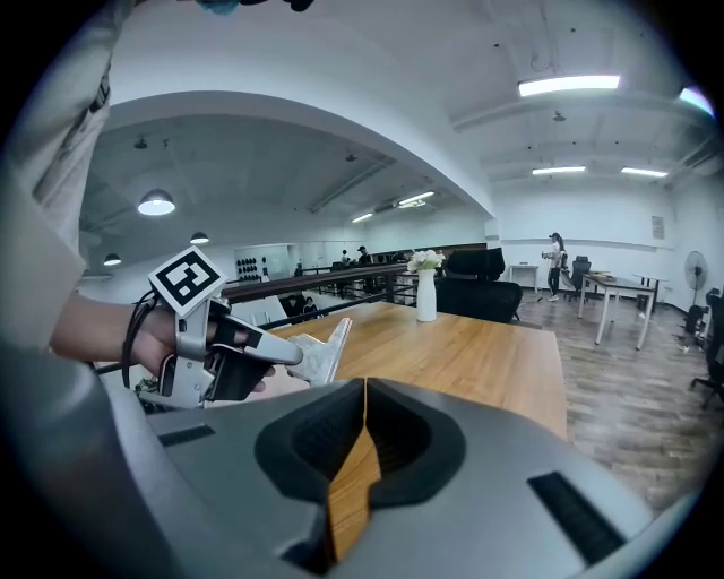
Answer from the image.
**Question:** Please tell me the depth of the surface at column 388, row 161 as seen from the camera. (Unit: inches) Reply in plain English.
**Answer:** The distance between the lens and the surface at column 388, row 161 is 125.8 inches.

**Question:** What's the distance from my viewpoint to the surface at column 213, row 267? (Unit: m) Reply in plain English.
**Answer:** The distance between the lens and the surface at column 213, row 267 is 0.150 metres.

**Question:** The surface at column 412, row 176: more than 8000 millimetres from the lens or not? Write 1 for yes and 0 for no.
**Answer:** 0

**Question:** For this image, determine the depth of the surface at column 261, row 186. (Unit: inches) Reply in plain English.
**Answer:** The surface at column 261, row 186 is at a depth of 145.1 inches.

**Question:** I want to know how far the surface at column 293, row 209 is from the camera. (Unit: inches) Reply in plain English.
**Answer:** The range from the camera to the surface at column 293, row 209 is 206.2 inches.

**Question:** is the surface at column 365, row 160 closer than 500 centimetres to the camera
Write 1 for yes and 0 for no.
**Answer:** 1

